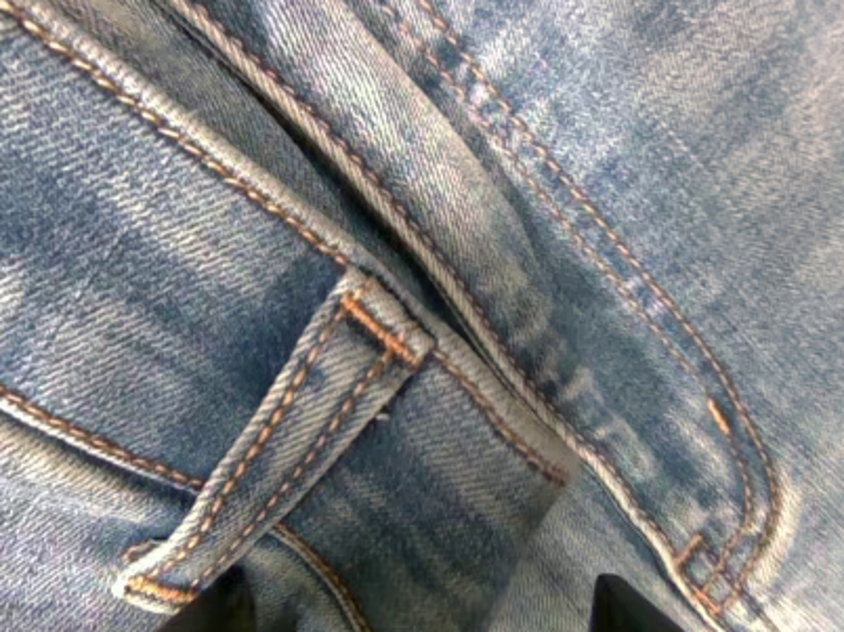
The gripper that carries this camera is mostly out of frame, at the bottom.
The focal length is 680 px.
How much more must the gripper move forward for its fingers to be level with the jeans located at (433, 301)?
27 mm along the approach axis.

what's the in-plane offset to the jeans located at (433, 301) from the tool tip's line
Shift it 2 mm to the right and 35 mm up.

